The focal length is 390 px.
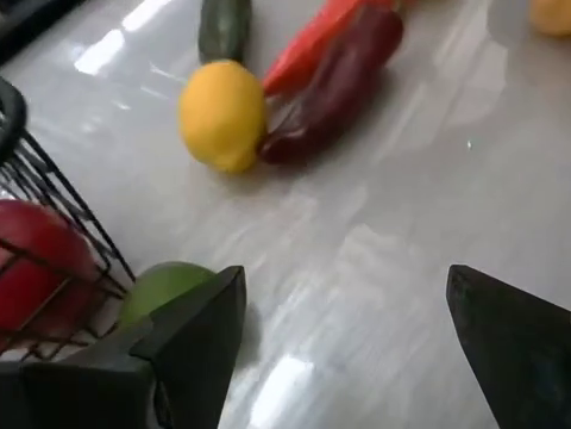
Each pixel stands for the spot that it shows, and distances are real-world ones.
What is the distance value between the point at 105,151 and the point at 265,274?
155mm

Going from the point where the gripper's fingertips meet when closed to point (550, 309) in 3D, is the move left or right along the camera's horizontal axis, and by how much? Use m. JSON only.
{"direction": "right", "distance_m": 0.036}

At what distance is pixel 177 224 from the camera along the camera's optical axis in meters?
0.235

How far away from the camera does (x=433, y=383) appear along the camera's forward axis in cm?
16.5

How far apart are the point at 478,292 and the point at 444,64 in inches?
8.80

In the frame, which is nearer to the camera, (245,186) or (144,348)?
(144,348)

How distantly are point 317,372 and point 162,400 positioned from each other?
0.421 ft

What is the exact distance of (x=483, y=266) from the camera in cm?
18.7

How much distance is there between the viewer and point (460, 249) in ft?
0.635

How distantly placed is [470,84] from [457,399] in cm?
19.5

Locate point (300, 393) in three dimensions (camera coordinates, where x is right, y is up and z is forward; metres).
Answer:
(0.007, -0.082, 0.174)

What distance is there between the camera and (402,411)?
6.39 inches

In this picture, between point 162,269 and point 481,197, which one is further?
point 481,197

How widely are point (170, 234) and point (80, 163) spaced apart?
98 millimetres

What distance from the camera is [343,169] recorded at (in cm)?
23.2

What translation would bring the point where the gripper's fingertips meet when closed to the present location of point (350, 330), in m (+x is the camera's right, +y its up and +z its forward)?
(0.014, -0.036, 0.076)

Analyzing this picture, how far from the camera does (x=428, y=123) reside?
23.8 centimetres

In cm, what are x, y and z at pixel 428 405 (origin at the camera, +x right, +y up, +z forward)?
(6.2, -8.3, 16.1)

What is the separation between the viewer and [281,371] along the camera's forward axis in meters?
0.181

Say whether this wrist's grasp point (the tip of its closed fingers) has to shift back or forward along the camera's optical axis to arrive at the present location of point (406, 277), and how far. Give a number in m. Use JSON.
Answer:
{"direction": "forward", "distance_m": 0.084}

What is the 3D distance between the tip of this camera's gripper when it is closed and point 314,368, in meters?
0.087

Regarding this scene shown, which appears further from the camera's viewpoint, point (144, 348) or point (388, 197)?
point (388, 197)

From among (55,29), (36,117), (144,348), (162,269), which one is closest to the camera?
(144,348)

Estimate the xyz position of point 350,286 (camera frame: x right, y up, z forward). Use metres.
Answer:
(0.033, -0.037, 0.195)

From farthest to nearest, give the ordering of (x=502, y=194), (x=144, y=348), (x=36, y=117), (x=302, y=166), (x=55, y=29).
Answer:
(x=55, y=29), (x=36, y=117), (x=302, y=166), (x=502, y=194), (x=144, y=348)

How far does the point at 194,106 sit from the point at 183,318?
6.39 inches

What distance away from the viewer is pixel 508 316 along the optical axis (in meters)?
0.075
